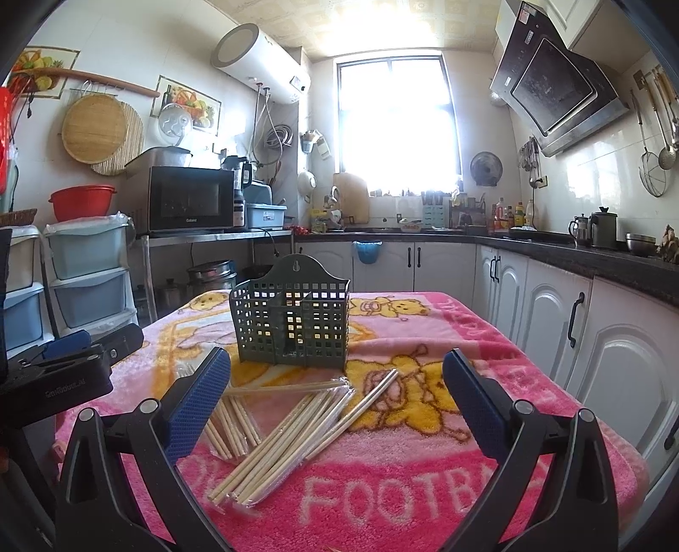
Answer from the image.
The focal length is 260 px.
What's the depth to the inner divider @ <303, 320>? 36.4 centimeters.
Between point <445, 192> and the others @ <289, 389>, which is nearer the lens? The others @ <289, 389>.
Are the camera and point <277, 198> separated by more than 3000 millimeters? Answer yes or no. No.
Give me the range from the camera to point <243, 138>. 174.4 centimeters.
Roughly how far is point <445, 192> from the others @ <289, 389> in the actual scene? 217.9 centimeters.
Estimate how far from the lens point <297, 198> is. 209.8 centimeters.
